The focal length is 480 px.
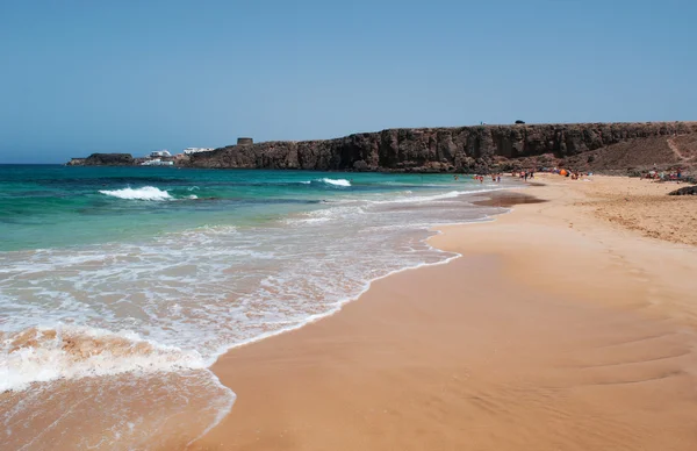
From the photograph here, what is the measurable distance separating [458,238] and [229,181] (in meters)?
40.8

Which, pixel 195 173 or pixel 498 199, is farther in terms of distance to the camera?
pixel 195 173

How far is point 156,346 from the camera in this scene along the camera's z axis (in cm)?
421

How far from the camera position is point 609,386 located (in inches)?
129

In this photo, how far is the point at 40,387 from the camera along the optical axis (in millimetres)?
3471

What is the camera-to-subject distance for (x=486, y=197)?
85.9 ft

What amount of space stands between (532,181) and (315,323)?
4243cm

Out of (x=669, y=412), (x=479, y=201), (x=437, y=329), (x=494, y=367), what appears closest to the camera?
(x=669, y=412)

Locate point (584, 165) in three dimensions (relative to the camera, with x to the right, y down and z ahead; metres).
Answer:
(33.14, -8.39, 67.38)

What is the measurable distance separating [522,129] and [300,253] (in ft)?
256

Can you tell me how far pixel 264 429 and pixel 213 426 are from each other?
0.33 m

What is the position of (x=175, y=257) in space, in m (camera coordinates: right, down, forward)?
(-3.02, 0.56, 8.42)

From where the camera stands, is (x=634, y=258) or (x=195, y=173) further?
(x=195, y=173)

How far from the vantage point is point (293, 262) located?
8047 mm

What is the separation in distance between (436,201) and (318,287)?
17.6 metres

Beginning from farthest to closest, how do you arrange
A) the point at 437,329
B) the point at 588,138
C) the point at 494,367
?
the point at 588,138 > the point at 437,329 > the point at 494,367

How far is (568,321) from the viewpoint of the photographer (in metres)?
4.78

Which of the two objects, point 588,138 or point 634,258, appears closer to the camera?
point 634,258

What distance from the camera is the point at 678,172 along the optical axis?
35.8 metres

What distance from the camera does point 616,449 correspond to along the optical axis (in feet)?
8.41

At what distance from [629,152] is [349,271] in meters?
66.1

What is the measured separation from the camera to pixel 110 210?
58.6 ft

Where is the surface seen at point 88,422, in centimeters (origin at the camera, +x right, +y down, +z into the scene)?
(-160, 122, 297)
